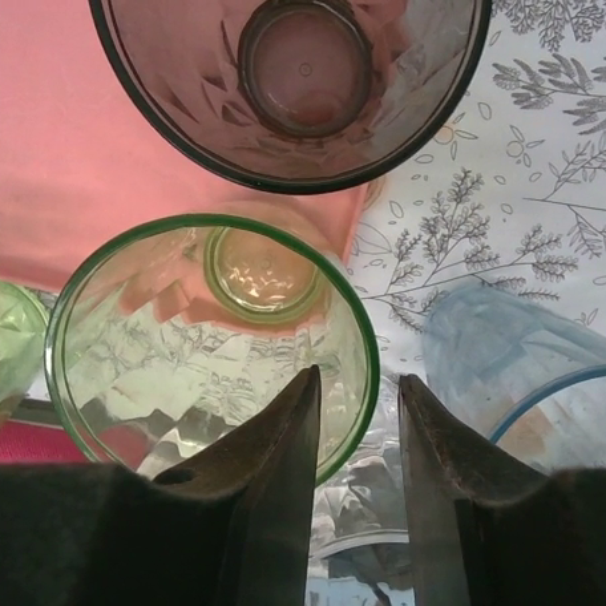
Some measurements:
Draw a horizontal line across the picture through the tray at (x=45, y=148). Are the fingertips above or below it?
Below.

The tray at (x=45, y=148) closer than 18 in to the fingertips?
Yes.

